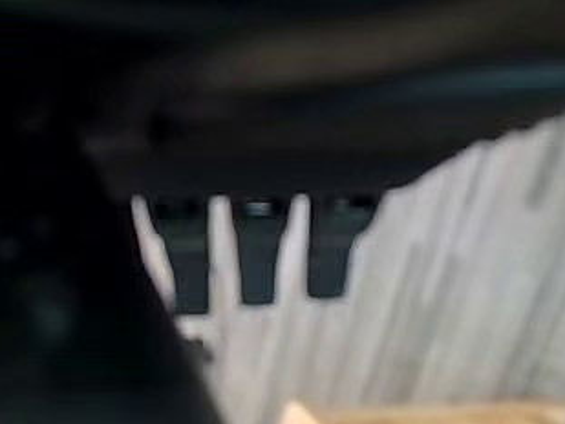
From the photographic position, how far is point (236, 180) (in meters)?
0.077

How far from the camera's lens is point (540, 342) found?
2.917ft

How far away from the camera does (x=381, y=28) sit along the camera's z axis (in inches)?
2.32

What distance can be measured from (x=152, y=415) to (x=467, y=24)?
5.1 cm

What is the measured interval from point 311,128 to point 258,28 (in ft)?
0.054

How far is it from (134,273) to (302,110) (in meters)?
0.026

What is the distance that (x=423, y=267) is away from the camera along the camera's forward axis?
1.173 metres

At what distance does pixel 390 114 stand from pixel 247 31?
0.023m

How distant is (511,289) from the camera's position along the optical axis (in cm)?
96.0

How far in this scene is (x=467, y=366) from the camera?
40.31 inches

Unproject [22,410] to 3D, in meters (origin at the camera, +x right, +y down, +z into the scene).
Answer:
(-0.024, 0.018, 0.048)

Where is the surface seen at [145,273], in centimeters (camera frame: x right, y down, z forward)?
(-1.5, 0.7, 6.0)

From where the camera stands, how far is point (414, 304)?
1.187 metres

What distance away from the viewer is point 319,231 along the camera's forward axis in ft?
0.357

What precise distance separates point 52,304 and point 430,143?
52 millimetres

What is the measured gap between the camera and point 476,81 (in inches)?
2.58

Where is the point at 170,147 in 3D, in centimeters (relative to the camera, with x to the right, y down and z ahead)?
(-1.3, -0.7, 6.7)
